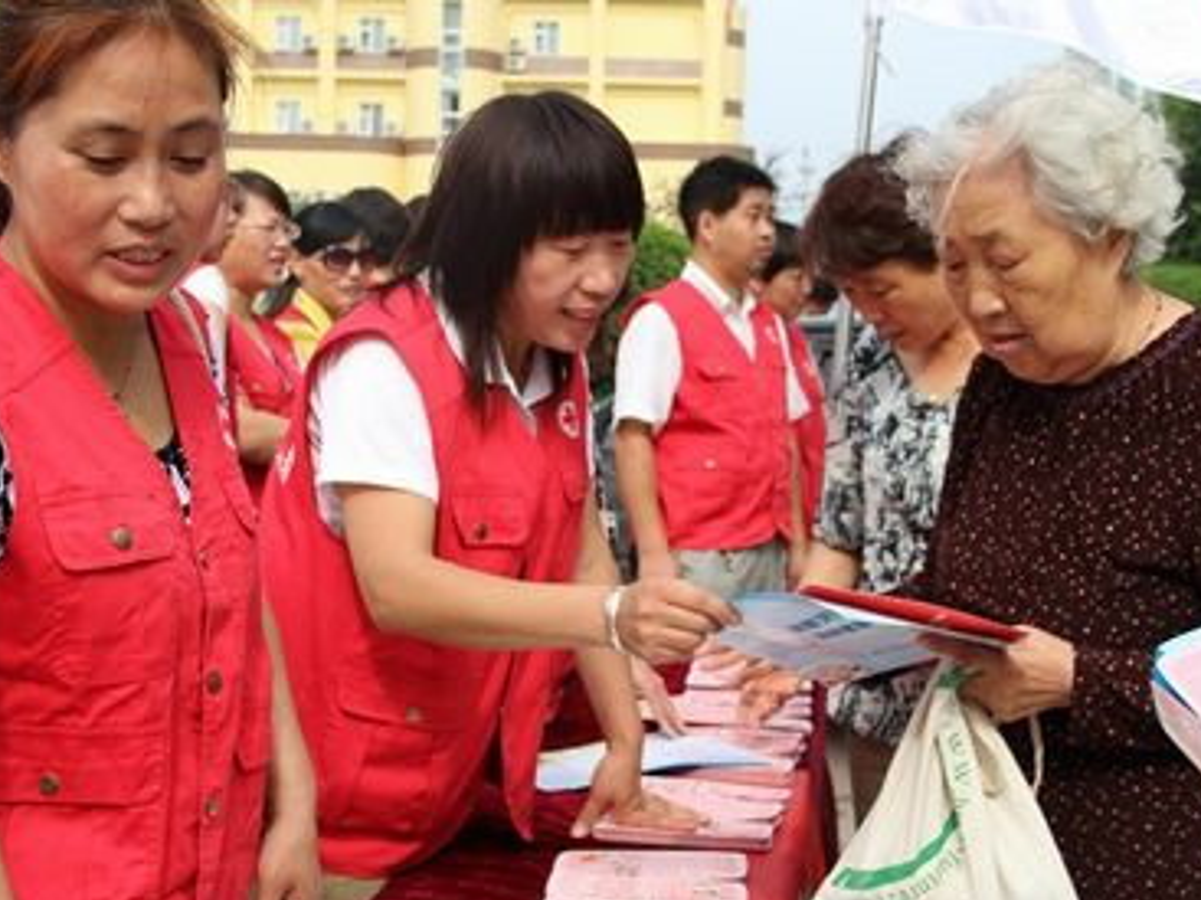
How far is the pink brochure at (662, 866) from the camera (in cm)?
216.4
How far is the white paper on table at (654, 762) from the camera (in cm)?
265.0
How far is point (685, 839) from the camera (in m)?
2.270
